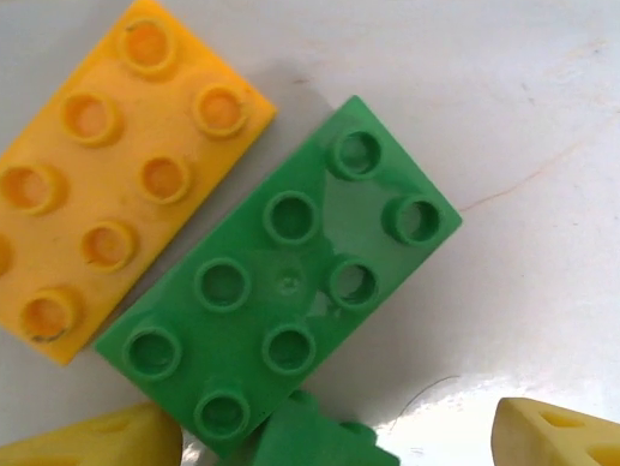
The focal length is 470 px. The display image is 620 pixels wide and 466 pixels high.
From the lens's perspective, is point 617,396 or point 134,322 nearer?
point 134,322

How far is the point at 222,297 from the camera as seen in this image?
8.1 centimetres

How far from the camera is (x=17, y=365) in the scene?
0.319ft

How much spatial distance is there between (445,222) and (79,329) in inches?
2.77

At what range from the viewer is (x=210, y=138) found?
0.294 ft

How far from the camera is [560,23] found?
0.109 meters

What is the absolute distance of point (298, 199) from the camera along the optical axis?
8.0cm

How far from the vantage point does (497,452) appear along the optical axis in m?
0.090

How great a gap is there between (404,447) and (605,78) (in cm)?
10.2

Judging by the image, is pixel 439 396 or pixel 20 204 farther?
pixel 439 396

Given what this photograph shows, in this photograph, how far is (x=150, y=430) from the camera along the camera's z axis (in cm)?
8.1

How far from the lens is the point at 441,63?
0.346ft

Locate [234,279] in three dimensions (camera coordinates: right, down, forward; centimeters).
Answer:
(-1.3, 0.8, 8.0)

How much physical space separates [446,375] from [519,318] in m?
0.023

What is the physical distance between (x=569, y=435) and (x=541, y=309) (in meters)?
0.049

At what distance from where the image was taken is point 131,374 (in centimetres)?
7.8

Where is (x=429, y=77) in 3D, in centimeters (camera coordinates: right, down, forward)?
(2.7, -3.5, 10.5)

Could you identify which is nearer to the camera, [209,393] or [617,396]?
[209,393]

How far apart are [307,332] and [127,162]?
0.045 metres

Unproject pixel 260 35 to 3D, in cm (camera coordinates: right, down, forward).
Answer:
(-1.0, -4.1, 9.9)

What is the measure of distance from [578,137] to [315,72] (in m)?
0.066
